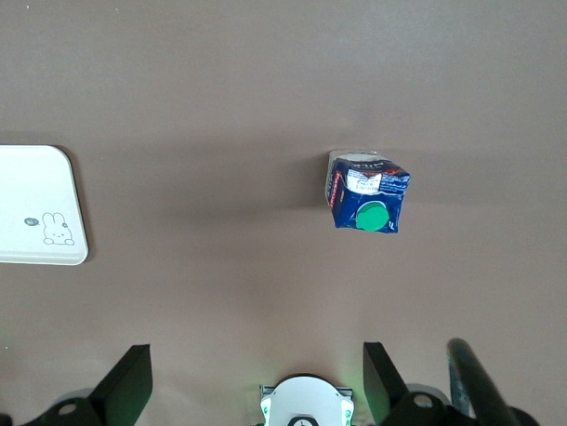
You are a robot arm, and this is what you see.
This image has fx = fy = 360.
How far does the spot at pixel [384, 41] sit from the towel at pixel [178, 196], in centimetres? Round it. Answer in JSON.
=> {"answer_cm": null}
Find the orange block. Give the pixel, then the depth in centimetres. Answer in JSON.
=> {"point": null, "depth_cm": null}
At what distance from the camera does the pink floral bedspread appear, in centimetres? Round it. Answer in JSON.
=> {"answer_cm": null}
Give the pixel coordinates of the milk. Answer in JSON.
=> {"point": [367, 193]}
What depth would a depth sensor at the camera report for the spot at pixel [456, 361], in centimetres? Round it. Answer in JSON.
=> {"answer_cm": 20}
